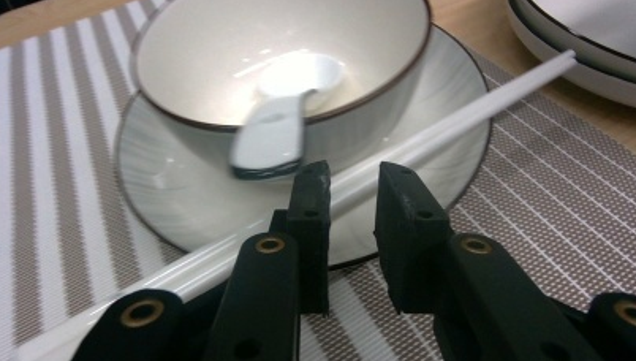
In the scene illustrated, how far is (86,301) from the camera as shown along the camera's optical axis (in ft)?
0.510

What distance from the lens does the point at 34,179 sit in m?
0.204

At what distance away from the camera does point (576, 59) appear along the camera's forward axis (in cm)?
16.1

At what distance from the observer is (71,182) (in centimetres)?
19.8

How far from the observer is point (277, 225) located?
0.081 metres

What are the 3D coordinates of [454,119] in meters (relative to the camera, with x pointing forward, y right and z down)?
(0.140, 0.056, -0.025)

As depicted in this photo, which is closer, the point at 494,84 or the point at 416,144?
the point at 416,144

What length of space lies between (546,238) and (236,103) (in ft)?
0.508

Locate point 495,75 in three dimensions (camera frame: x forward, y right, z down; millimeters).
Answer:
(206, 108, -64)

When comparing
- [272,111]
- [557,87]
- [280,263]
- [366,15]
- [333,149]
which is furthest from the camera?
[557,87]

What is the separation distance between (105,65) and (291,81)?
0.178 meters

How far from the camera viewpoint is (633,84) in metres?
0.148

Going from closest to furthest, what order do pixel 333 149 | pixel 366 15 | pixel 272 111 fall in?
pixel 272 111, pixel 333 149, pixel 366 15

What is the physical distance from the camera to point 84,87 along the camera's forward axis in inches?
9.91

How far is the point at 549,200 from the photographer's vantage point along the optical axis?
6.12 inches

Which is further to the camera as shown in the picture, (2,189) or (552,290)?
(2,189)

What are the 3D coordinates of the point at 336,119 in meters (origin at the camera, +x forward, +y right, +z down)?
(0.102, 0.005, -0.018)

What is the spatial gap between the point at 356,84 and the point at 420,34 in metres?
0.055

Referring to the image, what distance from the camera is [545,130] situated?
0.178 m

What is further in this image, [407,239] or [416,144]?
[416,144]
